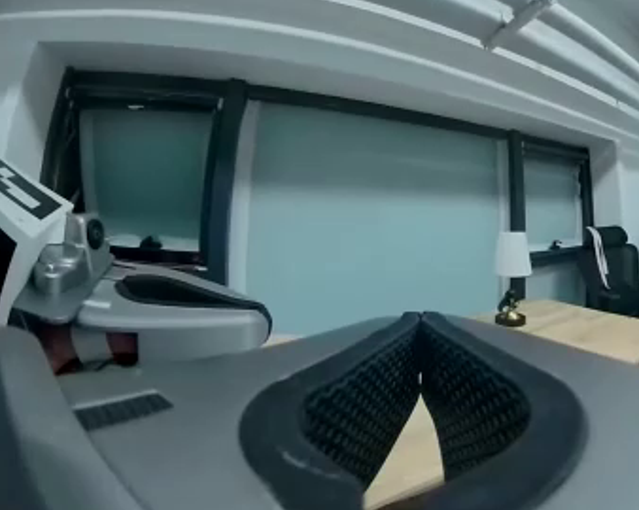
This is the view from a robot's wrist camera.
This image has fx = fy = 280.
> How far does the camera sit from the spot at pixel [360, 16]?
(1) 0.5m (2) 0.9m
2
> How far is the spot at pixel [369, 306] from me, looking through this camera?
(1) 1.1m (2) 2.1m (3) 1.5m
3
> From the camera, how far is the spot at pixel [324, 246]?
(1) 0.2m (2) 1.4m (3) 0.8m (4) 0.4m
2
> Depth reading at the spot at pixel [585, 23]?
(1) 0.2m (2) 0.6m (3) 0.4m
2
> Quick sanity check: the spot at pixel [511, 237] more than 0.6m out from the camera?
(1) Yes (2) No
1
